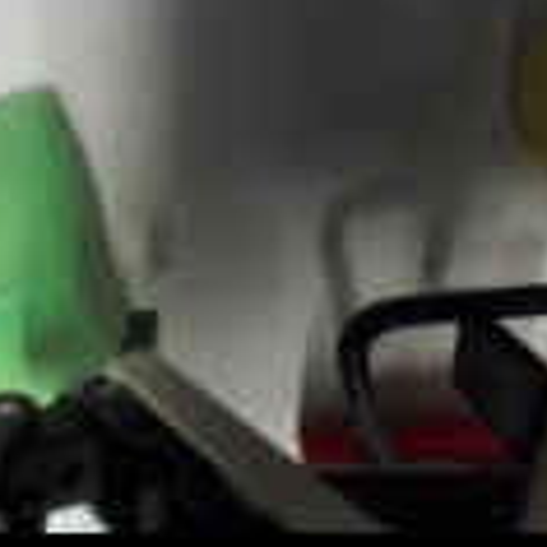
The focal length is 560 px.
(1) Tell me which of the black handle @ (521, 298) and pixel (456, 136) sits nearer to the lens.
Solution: black handle @ (521, 298)
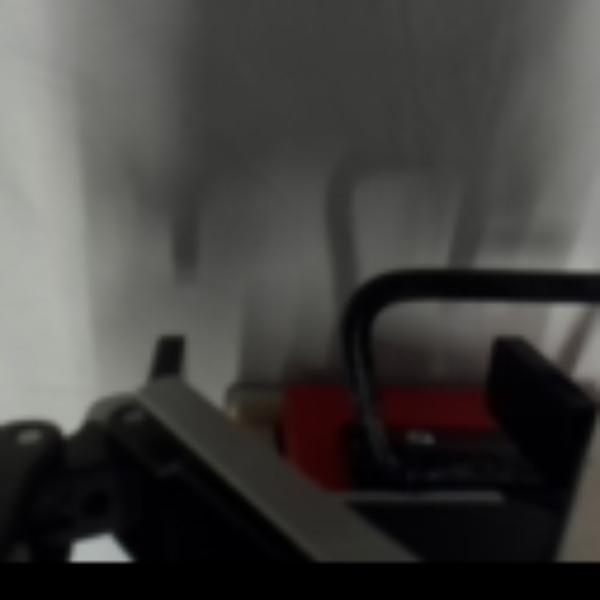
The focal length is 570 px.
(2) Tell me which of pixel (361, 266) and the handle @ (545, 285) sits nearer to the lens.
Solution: handle @ (545, 285)
